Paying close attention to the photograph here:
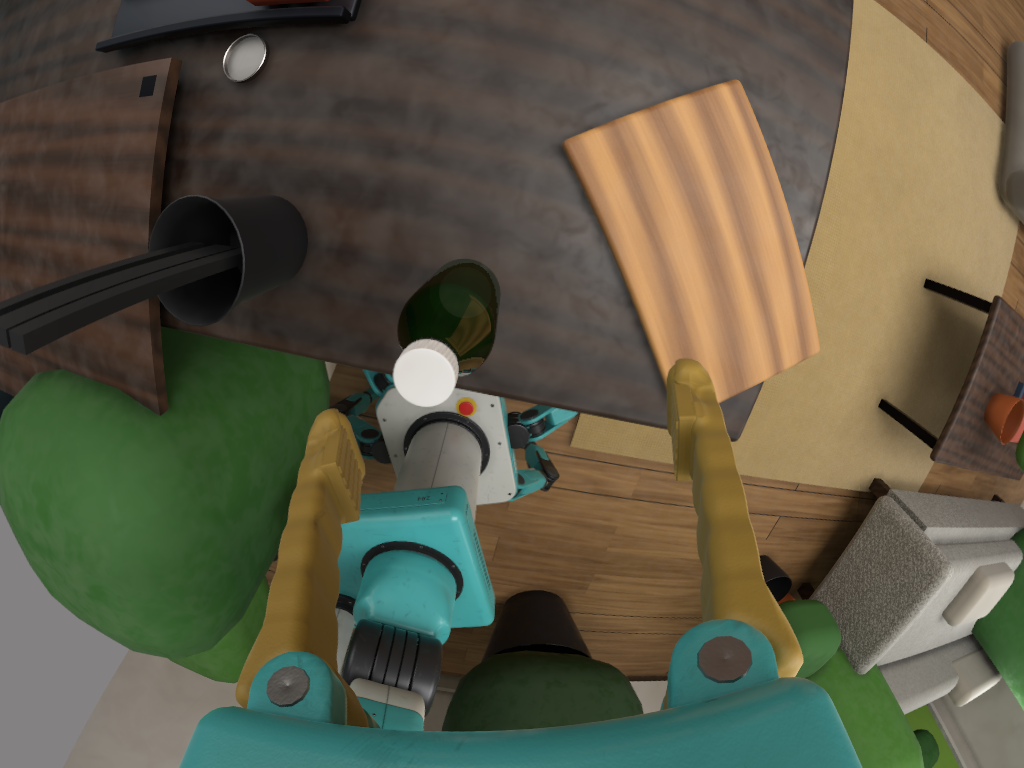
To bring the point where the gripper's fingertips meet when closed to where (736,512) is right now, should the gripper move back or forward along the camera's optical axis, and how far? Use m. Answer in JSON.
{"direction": "back", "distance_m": 0.083}

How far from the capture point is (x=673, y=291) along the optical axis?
0.418 meters

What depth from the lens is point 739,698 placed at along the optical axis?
0.044 meters

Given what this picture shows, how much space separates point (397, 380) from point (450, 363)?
30mm

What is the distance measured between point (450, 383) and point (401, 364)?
0.091ft

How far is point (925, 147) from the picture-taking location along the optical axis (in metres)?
1.021

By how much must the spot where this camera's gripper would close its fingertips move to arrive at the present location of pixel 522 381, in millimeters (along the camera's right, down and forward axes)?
(12, -17, 297)

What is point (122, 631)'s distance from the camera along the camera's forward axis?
39.8 centimetres

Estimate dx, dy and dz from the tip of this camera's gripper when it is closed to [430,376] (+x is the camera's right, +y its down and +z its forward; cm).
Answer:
(-4.1, -1.8, 5.7)

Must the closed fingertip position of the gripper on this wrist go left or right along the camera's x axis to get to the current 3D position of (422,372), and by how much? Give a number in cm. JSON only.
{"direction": "left", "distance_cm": 4.5}

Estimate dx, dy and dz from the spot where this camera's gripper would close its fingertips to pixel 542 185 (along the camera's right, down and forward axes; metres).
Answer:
(0.030, -0.201, 0.218)

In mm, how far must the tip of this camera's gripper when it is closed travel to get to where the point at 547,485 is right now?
1137

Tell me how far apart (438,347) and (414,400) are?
32mm

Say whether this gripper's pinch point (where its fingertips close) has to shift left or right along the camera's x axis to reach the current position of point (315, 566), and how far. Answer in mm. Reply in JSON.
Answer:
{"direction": "left", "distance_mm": 50}

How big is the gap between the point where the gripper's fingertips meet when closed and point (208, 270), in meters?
0.263

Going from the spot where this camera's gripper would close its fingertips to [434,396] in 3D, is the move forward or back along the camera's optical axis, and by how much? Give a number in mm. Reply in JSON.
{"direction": "forward", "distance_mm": 62}

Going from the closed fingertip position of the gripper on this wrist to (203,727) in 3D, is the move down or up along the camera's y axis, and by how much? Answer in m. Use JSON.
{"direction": "down", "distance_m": 0.039}

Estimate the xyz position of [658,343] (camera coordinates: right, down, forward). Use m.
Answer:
(0.149, -0.041, 0.440)

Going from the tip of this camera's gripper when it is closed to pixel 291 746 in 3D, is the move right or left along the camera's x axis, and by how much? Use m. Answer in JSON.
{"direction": "left", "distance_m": 0.029}

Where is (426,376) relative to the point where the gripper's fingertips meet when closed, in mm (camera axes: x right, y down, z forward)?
(-43, -18, 57)
